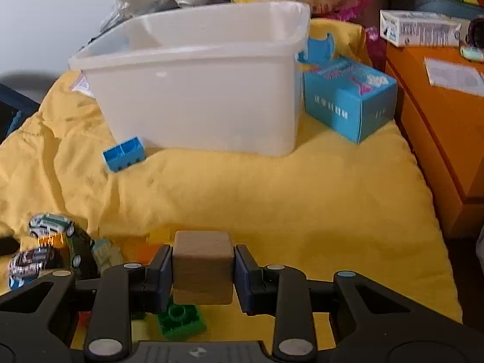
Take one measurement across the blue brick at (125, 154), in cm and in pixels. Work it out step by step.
True span ≈ 5.0 cm
Edges: (105, 163), (144, 146)
Span in the image = √((144 − 105)² + (163 − 146)²) = 43 px
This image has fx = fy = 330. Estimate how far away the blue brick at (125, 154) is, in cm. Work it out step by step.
Depth = focal length × true span / span in the image = 330 × 5.0 / 43 = 38.4 cm
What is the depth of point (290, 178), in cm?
32.4
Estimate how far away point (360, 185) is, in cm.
29.3
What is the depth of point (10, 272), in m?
0.263
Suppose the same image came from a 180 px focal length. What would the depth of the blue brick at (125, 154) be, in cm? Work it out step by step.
Depth = focal length × true span / span in the image = 180 × 5.0 / 43 = 20.9 cm
